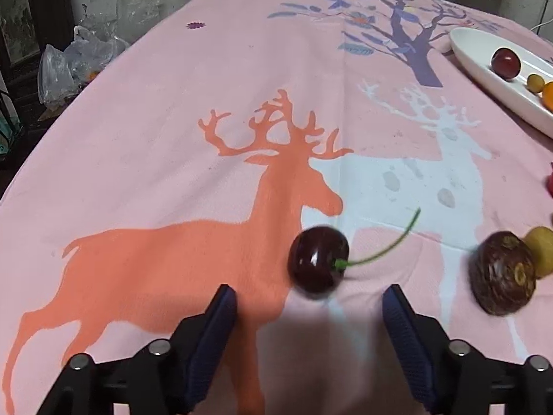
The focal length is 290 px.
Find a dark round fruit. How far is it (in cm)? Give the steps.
Location: (313, 251)
Endpoints: (307, 293), (326, 226)
Span in the image = sqrt((326 - 307)^2 + (293 - 226)^2) = 70 px
Physical span: about 2.8 cm
Depth = focal length * physical span / span in the image = 290 * 2.8 / 70 = 11.6 cm
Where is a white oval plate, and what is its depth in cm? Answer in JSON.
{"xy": [474, 48], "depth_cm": 29.6}
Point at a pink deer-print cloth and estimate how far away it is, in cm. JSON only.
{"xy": [287, 103], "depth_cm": 19.6}
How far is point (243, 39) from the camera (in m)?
0.265
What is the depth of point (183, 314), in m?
0.113
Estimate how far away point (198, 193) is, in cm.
14.9
